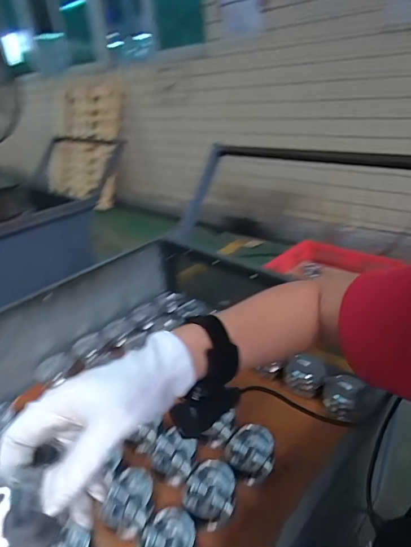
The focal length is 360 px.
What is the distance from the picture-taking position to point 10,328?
2.719 ft

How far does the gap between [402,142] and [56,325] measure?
1.902 metres

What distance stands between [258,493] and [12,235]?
1264 millimetres

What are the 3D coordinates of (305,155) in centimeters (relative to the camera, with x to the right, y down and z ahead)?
(24.8, -29.5, 90.9)

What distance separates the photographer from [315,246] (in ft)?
6.606

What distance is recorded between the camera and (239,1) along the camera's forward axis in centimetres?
210.1

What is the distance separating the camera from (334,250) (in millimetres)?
1971

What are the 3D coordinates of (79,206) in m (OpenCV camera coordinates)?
(-0.547, -0.294, 1.590)

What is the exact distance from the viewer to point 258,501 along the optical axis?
0.610 m

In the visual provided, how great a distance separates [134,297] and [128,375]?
807mm

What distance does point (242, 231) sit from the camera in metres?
2.719

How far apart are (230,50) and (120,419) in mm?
2491

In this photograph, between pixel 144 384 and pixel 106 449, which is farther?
pixel 144 384

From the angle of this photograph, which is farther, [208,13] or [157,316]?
[208,13]

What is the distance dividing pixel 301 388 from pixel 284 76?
0.579 metres

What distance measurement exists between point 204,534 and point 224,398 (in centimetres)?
34.8

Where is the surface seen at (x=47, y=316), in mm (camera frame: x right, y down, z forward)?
(-381, 104, 879)

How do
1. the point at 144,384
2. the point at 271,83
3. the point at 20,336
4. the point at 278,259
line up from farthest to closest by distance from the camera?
the point at 278,259 > the point at 20,336 > the point at 271,83 > the point at 144,384

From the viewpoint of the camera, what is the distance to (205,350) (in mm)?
315

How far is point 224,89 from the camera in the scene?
58.7cm

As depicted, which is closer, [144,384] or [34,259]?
[144,384]

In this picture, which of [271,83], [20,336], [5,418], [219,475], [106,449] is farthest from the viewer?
[20,336]

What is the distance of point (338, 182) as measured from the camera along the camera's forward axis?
2.246 m
